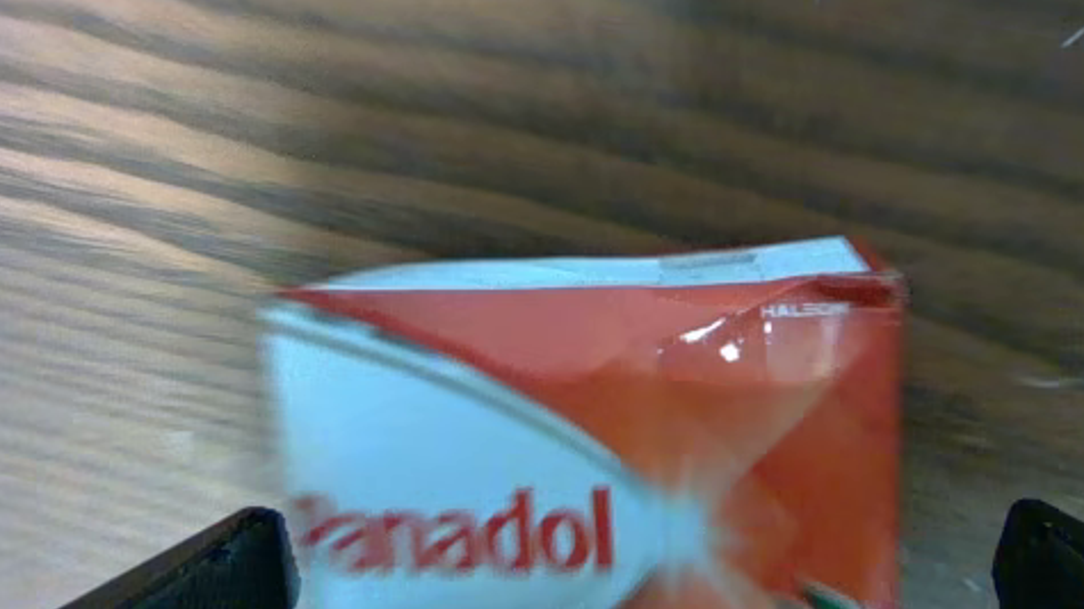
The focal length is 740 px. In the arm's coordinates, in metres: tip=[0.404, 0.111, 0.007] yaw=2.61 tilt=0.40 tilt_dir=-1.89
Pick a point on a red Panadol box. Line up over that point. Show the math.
Red Panadol box: pixel (621, 486)
Going straight down, the gripper lands at: (619, 544)
Offset right in the picture: about 0.002 m
Offset up in the picture: about 0.013 m
Picture right, in the arm's axes = (cos(yaw), sin(yaw)) = (cos(2.61), sin(2.61)) = (-0.862, 0.507)
Picture up, in the arm's axes = (-sin(yaw), cos(yaw)) = (-0.507, -0.862)
Move = offset right * picture right + offset up * picture up = 0.002 * (-0.862, 0.507) + 0.013 * (-0.507, -0.862) = (-0.008, -0.010) m
Target = tip + move = (0.404, 0.111) + (-0.008, -0.010) = (0.396, 0.101) m
Distance to move = sqrt((-0.008)^2 + (-0.010)^2) = 0.013 m
Lined up to begin with (within 0.02 m)? 0.013 < 0.02, so yes
